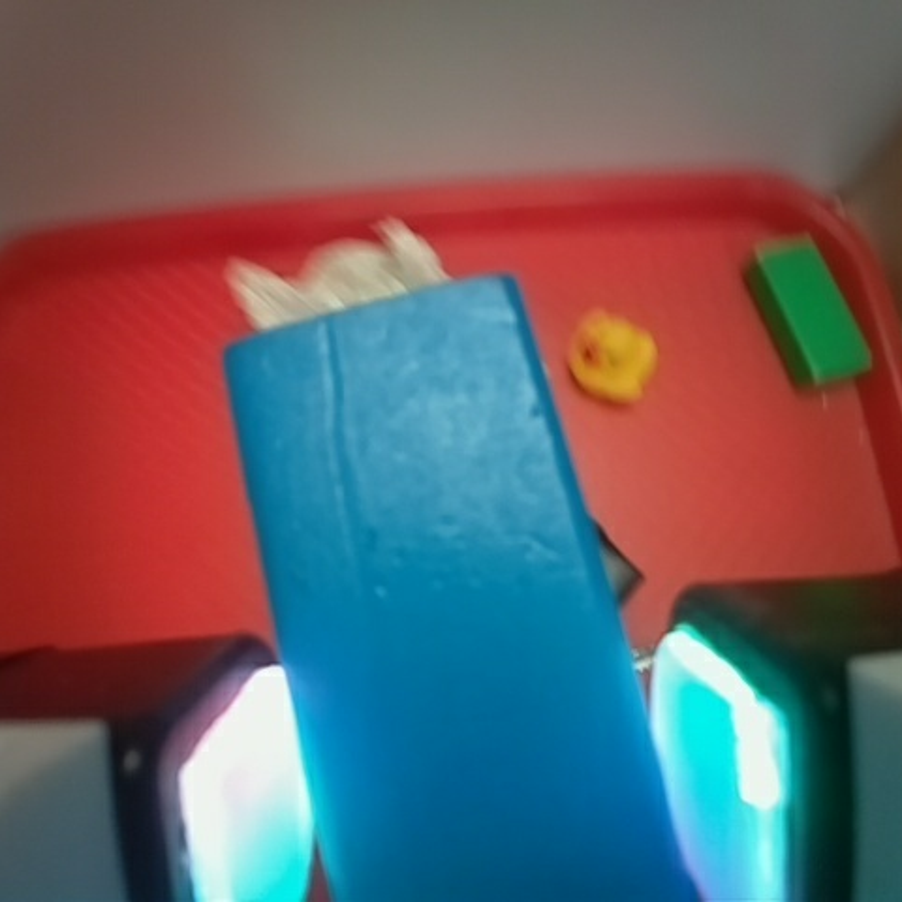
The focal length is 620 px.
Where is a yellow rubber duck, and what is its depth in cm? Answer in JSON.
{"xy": [611, 356], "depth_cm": 26.2}
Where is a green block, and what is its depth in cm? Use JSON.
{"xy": [812, 324], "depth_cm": 26.3}
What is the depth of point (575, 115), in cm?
25.9
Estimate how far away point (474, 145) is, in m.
0.27
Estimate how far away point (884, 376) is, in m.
0.26
